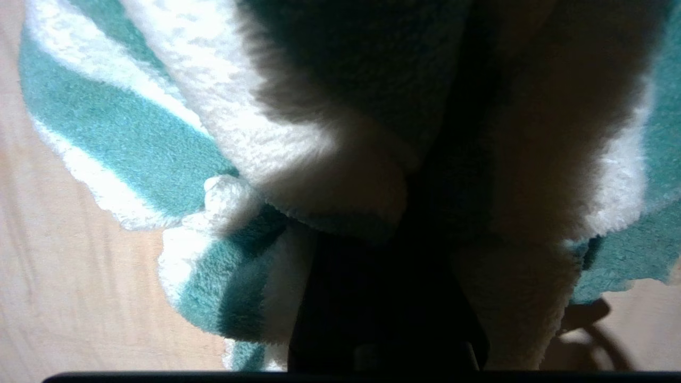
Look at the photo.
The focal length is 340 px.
camera to the spot at pixel (617,302) distance pls
A: 0.069 m B: 0.555 m C: 0.277 m D: 0.139 m
Answer: D
Is the spot at pixel (612,283) at less than 0.06 m from the camera?
A: No B: Yes
Answer: A
From this vantage point, how far off is the spot at pixel (37,322)?
A: 0.025 m B: 0.098 m C: 0.192 m D: 0.049 m
Answer: C
How far is the spot at pixel (590,354) from me, looking through this camera?
A: 0.083 m B: 0.151 m
Answer: B
The spot at pixel (108,310): more than 0.1 m from the lens or not?
A: No B: Yes
Answer: B
What distance is the spot at pixel (32,310) from the camera at?
A: 1.447 m B: 0.188 m C: 0.733 m D: 0.372 m
Answer: B
What is the depth value of the spot at pixel (94,309)?
A: 0.181 m B: 0.117 m
Answer: A
